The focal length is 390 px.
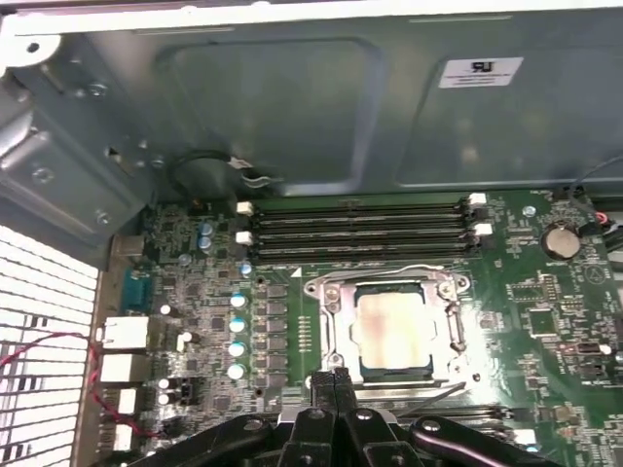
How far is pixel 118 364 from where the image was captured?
8.02 inches

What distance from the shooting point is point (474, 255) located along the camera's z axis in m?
0.243

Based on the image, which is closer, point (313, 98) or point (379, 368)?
point (313, 98)

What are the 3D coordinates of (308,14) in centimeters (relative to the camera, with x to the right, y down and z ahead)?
(0.0, -7.0, 12.0)

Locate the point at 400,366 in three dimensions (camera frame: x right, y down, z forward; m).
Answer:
(0.051, 0.073, 0.218)

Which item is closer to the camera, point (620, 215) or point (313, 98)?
point (313, 98)

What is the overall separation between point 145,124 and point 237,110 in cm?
4.5

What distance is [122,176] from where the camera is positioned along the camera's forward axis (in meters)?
0.186

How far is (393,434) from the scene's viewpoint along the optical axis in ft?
0.327

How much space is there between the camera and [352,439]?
0.327ft

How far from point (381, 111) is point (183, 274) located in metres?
0.156

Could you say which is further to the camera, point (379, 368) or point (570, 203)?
point (570, 203)

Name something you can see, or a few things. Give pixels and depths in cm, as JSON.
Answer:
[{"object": "board", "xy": [546, 321], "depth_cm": 23.2}, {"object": "cover", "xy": [450, 321], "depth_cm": 22.8}, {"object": "cpu", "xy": [391, 329], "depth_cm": 22.5}]

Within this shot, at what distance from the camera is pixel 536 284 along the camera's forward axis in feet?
0.786

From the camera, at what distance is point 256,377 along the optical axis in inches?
8.85

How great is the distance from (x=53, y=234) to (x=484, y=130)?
0.216 m

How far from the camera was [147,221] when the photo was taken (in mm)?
257

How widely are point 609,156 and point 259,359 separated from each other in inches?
9.47
